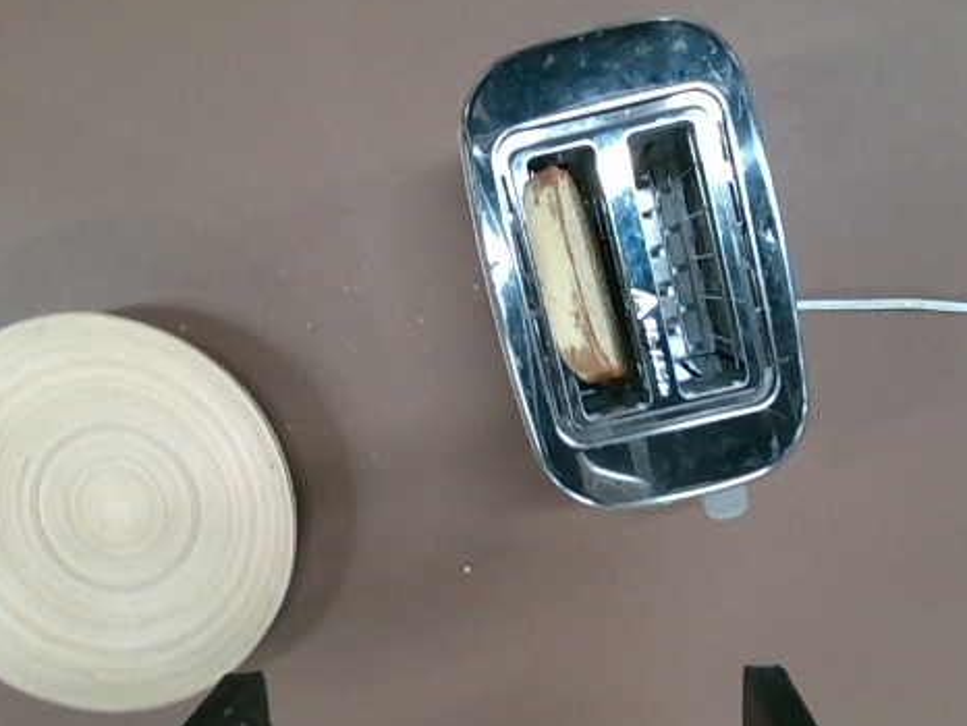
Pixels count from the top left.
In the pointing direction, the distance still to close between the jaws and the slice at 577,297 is 0.230 meters.
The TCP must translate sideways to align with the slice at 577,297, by 0.021 meters right.
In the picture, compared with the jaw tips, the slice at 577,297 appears higher.
